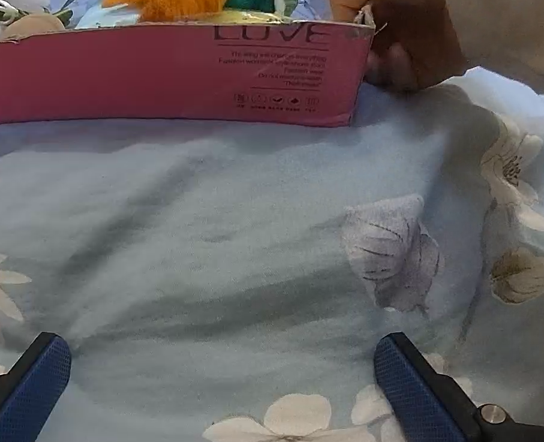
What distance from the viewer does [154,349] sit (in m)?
0.104

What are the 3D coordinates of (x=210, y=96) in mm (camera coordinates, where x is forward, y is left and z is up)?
(158, 27, 56)

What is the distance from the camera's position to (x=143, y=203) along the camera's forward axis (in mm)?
133

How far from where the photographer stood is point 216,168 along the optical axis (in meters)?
0.148

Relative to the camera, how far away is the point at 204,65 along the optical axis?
14.5 centimetres

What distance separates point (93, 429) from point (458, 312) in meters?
0.129

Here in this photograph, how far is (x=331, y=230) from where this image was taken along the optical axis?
0.138 meters

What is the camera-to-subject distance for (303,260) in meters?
0.129

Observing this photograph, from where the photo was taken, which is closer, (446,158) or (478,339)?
(478,339)

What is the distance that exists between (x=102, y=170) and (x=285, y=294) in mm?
90

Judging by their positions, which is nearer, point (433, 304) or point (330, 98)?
point (433, 304)

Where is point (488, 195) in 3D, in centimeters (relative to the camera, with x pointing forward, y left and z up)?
(15.1, -10.2, 1.2)

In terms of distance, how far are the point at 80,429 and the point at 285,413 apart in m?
0.059

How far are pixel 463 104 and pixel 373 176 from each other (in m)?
0.092

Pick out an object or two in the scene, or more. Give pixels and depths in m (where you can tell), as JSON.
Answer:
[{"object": "cream sleeve", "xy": [541, 2]}, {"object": "pale blue floral quilt", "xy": [223, 235], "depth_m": 0.129}, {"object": "pink cardboard box", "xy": [127, 80], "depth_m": 0.146}]

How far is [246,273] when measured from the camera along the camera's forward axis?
123 mm

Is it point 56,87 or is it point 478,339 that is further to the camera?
point 56,87

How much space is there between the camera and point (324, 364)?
0.110 metres
